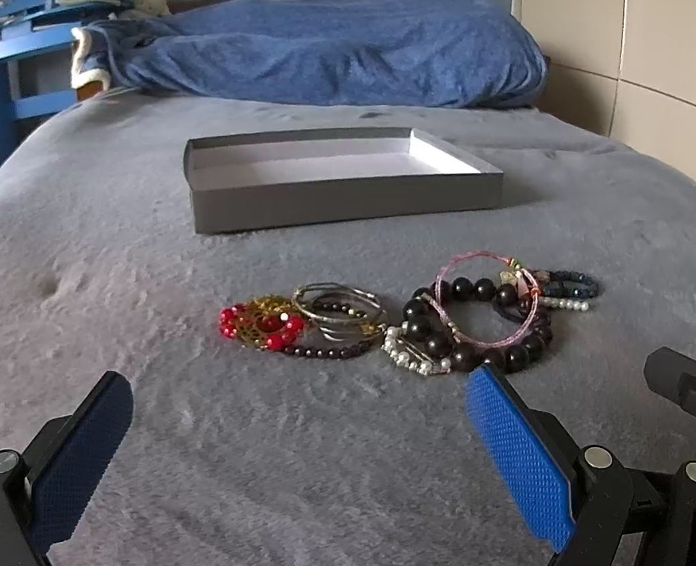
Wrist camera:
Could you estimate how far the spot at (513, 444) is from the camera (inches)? Around 3.4 in.
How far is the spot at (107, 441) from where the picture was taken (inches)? Around 3.4 in.
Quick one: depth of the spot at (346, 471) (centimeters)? Around 14.4 cm.
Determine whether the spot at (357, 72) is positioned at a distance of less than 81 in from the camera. Yes.
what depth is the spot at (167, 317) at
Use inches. Around 8.5 in.
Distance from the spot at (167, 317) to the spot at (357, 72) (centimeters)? Around 100.5 cm.
